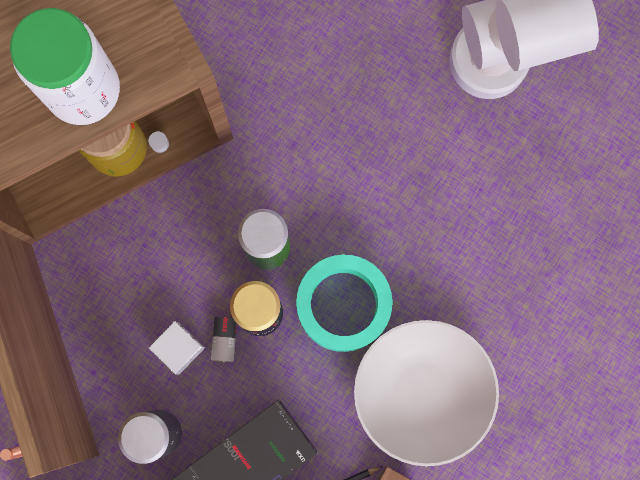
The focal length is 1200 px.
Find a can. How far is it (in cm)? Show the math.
Pixel: (149, 436)
Opposite edges: (144, 412), (155, 459)
Size in pixels = √((155 − 144)² + (459 − 412)²) = 48 px
True size ≈ 4.9 cm
Distance = focal length × true size ÷ size in pixels = 1200 × 4.9 ÷ 48 = 122.5 cm
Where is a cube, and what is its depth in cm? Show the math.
Pixel: (176, 347)
Opposite edges: (162, 333), (190, 361)
Size in pixels = √((190 − 162)² + (361 − 333)²) = 40 px
True size ≈ 4.5 cm
Distance = focal length × true size ÷ size in pixels = 1200 × 4.5 ÷ 40 = 135.0 cm
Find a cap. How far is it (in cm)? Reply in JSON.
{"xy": [158, 142], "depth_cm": 138.6}
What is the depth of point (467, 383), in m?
1.380
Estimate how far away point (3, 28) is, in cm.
113.8
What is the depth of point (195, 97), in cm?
141.2
